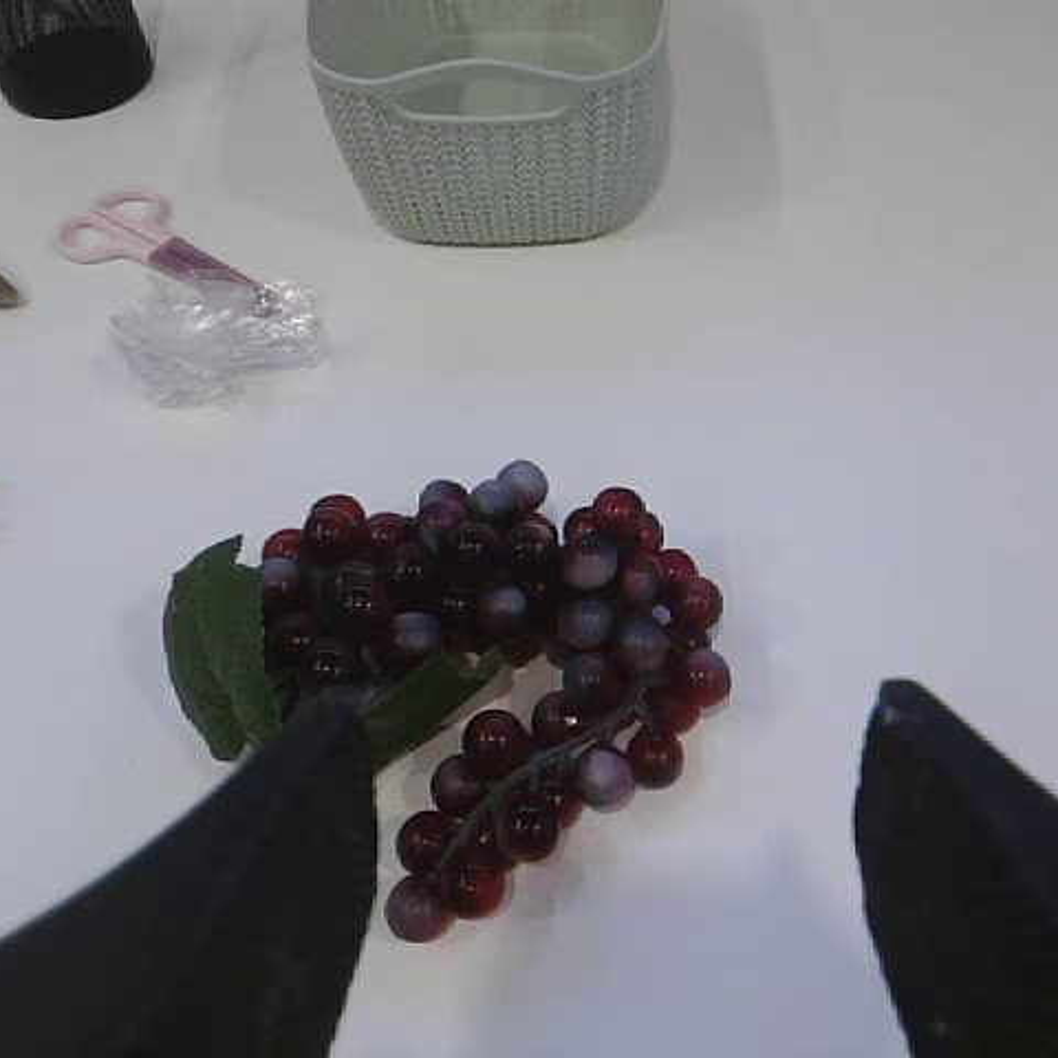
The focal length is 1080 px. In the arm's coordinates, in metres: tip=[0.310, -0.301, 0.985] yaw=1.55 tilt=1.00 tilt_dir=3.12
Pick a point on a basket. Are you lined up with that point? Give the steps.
Basket: at (497, 122)
Going straight down, the gripper lands at: (593, 1004)
Error right in the picture ≈ -0.039 m
Error up in the picture ≈ 0.319 m
Picture right, in the arm's axes = (cos(yaw), sin(yaw)) = (cos(1.55), sin(1.55)) = (0.021, 1.000)
Picture up, in the arm's axes = (-sin(yaw), cos(yaw)) = (-1.000, 0.021)
Move = error right * picture right + error up * picture up = -0.039 * (0.021, 1.000) + 0.319 * (-1.000, 0.021) = (-0.320, -0.032) m
New position = tip + move = (0.310, -0.301) + (-0.320, -0.032) = (-0.010, -0.333) m
Distance to move = sqrt((-0.320)^2 + (-0.032)^2) = 0.322 m
Lined up (within 0.02 m)? 0.322 >= 0.02, so no
